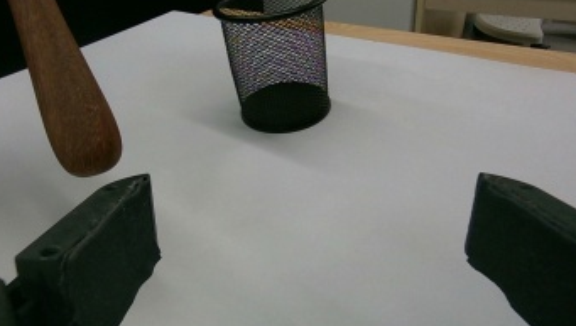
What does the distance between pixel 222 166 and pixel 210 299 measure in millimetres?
116

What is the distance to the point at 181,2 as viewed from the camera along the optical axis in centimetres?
127.4

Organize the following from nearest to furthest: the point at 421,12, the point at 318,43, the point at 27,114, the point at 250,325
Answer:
the point at 250,325
the point at 318,43
the point at 27,114
the point at 421,12

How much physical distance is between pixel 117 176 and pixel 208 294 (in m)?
0.146

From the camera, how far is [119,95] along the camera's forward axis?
0.408 m

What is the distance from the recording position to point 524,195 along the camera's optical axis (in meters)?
0.083

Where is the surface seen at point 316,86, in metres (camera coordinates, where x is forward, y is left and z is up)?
(0.303, -0.023, 0.062)

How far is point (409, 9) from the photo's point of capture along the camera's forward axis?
1.419m

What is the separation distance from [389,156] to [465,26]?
6.330 feet

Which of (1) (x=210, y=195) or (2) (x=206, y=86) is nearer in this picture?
(1) (x=210, y=195)

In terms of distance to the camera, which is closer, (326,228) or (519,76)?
(326,228)

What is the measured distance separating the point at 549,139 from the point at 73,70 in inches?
11.97

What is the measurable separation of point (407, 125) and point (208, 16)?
0.449m

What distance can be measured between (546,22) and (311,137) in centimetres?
193.4

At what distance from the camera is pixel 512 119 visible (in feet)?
0.958

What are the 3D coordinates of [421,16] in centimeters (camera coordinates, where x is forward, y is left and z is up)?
(142.2, -51.2, 56.5)

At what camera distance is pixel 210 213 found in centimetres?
24.5

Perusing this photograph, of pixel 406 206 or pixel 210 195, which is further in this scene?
pixel 210 195

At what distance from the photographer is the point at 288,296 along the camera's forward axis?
191mm

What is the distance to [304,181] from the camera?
26.1 centimetres

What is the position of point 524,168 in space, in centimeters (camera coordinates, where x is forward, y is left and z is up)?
(24.7, -15.8, -0.3)

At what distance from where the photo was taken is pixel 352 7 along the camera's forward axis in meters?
1.565

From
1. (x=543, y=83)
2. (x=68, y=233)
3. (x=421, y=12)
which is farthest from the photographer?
(x=421, y=12)
